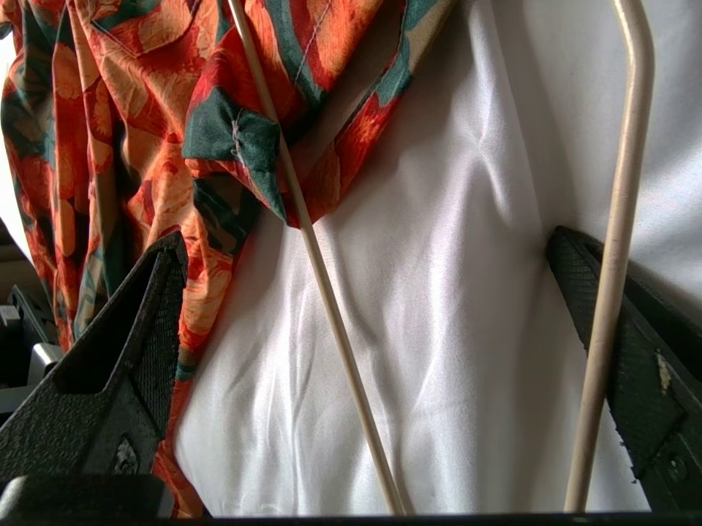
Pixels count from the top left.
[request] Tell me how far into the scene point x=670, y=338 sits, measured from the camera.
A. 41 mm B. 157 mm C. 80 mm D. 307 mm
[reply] C
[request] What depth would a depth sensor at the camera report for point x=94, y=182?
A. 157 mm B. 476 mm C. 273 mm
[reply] C
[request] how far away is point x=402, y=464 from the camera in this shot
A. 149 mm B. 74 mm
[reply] A
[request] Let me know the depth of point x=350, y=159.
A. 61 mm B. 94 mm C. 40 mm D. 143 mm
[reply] D
